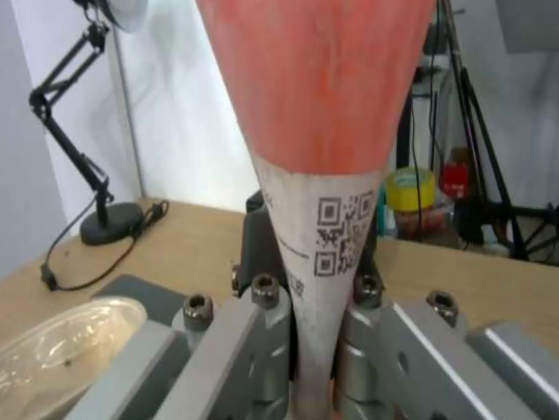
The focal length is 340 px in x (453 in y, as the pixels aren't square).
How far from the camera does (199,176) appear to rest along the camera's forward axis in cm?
85.4

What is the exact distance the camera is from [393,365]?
82mm

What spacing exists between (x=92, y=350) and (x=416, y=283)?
0.47 meters

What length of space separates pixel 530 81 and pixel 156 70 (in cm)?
247.5

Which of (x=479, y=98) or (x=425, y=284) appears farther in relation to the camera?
(x=479, y=98)

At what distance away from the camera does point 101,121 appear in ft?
3.03

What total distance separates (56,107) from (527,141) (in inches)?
108.51

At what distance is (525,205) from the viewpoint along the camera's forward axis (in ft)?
8.09

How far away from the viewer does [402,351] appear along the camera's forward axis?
78 mm

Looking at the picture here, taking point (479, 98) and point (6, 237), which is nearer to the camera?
point (6, 237)

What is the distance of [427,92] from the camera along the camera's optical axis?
1563mm

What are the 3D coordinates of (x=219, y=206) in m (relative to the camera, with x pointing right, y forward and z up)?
(-0.154, 0.848, 0.006)

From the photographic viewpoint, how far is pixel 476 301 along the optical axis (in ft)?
1.58

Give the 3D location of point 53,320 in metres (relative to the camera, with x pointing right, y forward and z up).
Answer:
(-0.287, 0.413, -0.105)

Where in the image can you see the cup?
(318, 60)

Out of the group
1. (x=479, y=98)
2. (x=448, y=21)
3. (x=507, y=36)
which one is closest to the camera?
(x=507, y=36)

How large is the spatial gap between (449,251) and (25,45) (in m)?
1.24

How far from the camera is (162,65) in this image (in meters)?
0.82
